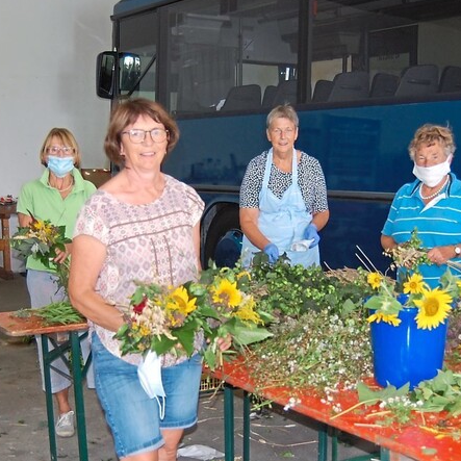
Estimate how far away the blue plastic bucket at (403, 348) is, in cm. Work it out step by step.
Edges: (410, 307), (411, 388)
True size ~ 25.5 cm
Size in pixels = sqrt((411 - 410)**2 + (388 - 307)**2) = 81 px
Focal length ~ 810 px
Depth = focal length * true size / size in pixels = 810 * 25.5 / 81 = 255.0 cm
